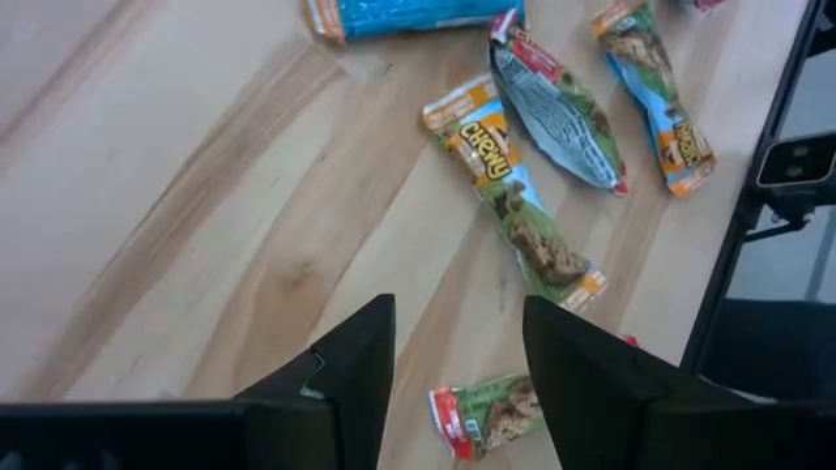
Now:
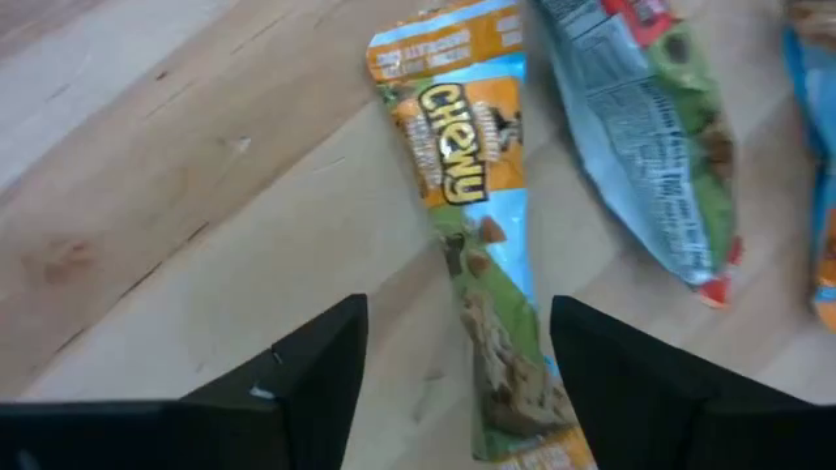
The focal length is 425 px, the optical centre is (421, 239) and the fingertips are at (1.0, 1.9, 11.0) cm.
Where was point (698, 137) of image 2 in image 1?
[589, 116]
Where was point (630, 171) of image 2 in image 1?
[561, 142]
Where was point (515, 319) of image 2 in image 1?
[543, 224]
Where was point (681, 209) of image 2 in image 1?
[592, 152]
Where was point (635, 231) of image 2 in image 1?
[573, 171]
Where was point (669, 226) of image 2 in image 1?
[590, 163]
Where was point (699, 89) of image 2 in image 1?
[583, 94]
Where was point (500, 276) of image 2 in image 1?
[530, 205]
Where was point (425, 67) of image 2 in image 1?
[454, 117]
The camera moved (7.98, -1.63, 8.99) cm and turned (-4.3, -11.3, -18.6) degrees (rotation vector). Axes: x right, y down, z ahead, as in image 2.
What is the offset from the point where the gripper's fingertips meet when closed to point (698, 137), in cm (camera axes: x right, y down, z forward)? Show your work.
Same point in image 1: (589, 116)
Lens distortion: small
With the camera's turn undone = (589, 116) rotated by (4.3, 11.3, 18.6) degrees = (742, 148)
Shift in x = 742 − 698 = 44 px
Pixels from centre = 742 − 421 = 321 px
Depth = (focal length × move right − pixels from centre × move ahead) ÷ shift = (425 × 7.98 − 321 × 8.99) ÷ 44 = (3391.5 − 2885.79) ÷ 44 = 505.71 ÷ 44 = 11.5 cm
Right of the camera = (x − centre x) × depth ÷ focal length = (698 − 421) × 11.5 ÷ 425 = 7.5 cm
Down from the camera = (y − centre y) × depth ÷ focal length = (137 − 239) × 11.5 ÷ 425 = -2.8 cm
From the fingertips = (right, down, depth) − fingertips = (7.5, -2.8, 11.5) − (1.0, 1.9, 11.0) = (6.5, -4.7, 0.5) cm
Between the fingers? no
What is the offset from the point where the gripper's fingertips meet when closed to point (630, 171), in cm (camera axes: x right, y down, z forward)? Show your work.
Same point in image 1: (561, 142)
Lens distortion: small
With the camera's turn undone = (561, 142) rotated by (4.3, 11.3, 18.6) degrees = (697, 167)
Shift in x = 697 − 630 = 67 px
Pixels from centre = 697 − 421 = 276 px
Depth = (focal length × move right − pixels from centre × move ahead) ÷ shift = (425 × 7.98 − 276 × 8.99) ÷ 67 = (3391.5 − 2481.24) ÷ 67 = 910.26 ÷ 67 = 13.6 cm
Right of the camera = (x − centre x) × depth ÷ focal length = (630 − 421) × 13.6 ÷ 425 = 6.7 cm
Down from the camera = (y − centre y) × depth ÷ focal length = (171 − 239) × 13.6 ÷ 425 = -2.2 cm
From the fingertips = (right, down, depth) − fingertips = (6.7, -2.2, 13.6) − (1.0, 1.9, 11.0) = (5.7, -4.1, 2.6) cm
Between the fingers? no
